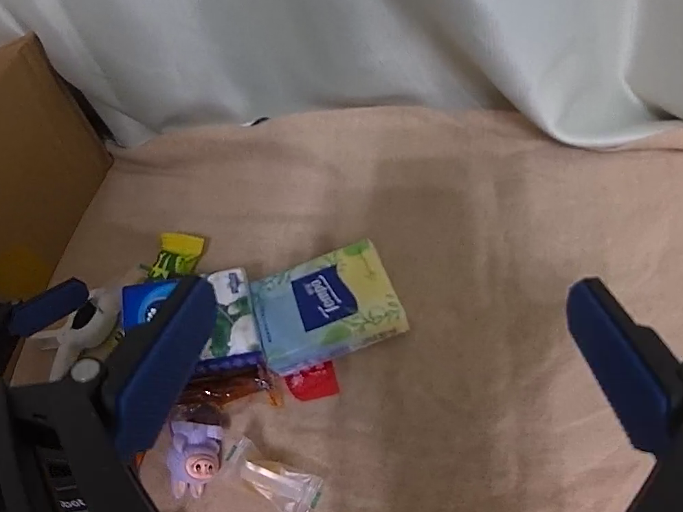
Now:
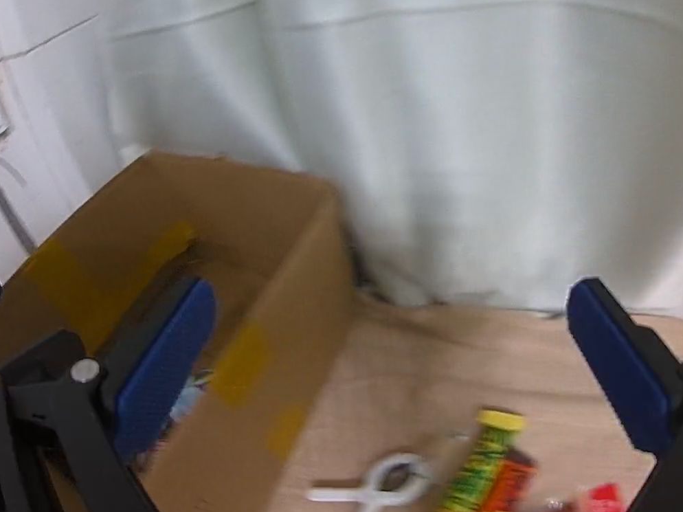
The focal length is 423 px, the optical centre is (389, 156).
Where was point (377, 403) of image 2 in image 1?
[98, 245]
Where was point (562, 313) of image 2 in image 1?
[267, 118]
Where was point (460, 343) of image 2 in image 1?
[178, 173]
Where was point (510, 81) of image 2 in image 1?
out of view
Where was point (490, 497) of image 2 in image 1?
hidden
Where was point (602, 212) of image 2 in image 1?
out of view
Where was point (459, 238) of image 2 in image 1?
[130, 51]
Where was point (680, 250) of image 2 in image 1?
out of view
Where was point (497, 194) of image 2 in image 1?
out of view
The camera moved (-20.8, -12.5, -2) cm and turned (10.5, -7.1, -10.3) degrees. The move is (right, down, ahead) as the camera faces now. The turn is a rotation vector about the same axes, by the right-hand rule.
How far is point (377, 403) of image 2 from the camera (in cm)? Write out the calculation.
In image 1: (98, 245)
Lens distortion: too large to triangulate
Depth by eye ≈ 31.6 cm
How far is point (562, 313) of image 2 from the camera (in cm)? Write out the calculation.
In image 1: (267, 118)
Lens distortion: too large to triangulate
Depth by eye ≈ 33.9 cm
